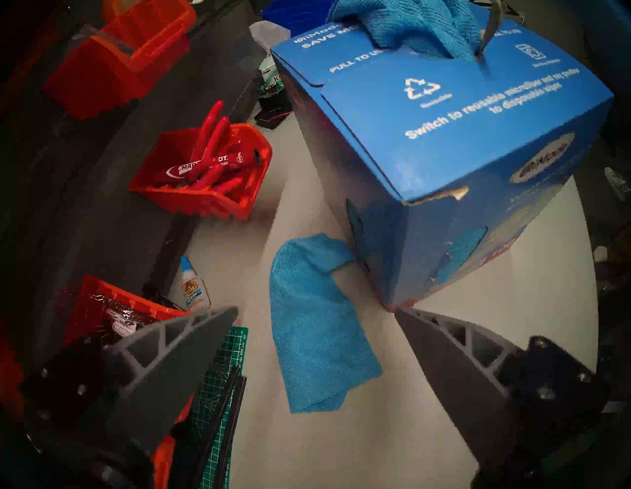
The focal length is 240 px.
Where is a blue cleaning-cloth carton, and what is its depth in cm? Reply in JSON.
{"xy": [461, 119], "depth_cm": 9.3}
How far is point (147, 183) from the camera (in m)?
0.28
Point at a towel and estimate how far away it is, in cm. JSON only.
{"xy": [318, 335], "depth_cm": 29.2}
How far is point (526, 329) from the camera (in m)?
0.24
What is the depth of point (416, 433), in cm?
23.0
